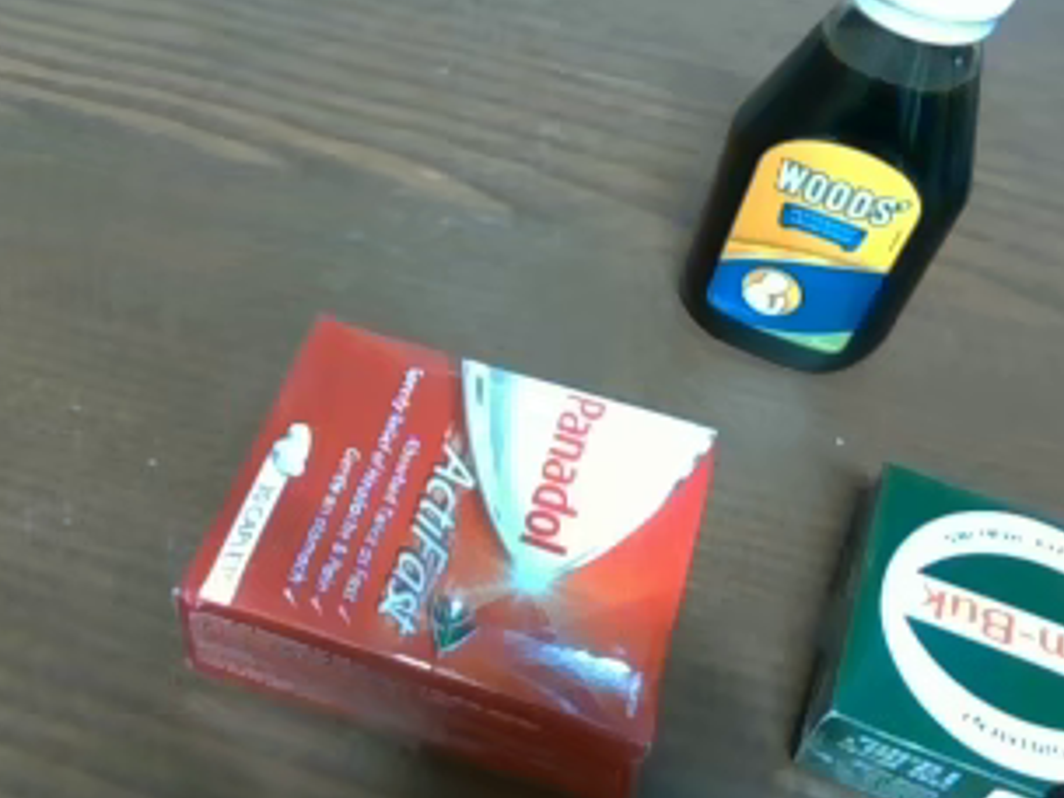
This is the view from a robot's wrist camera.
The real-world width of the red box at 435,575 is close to 0.082 m.
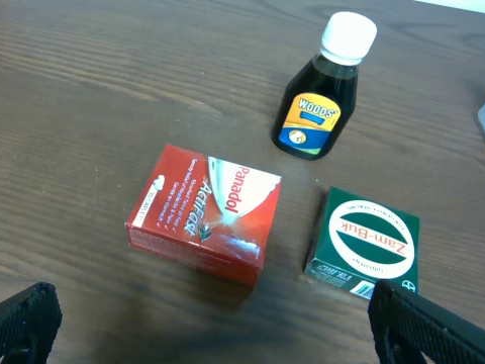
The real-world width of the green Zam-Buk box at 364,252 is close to 0.065 m.
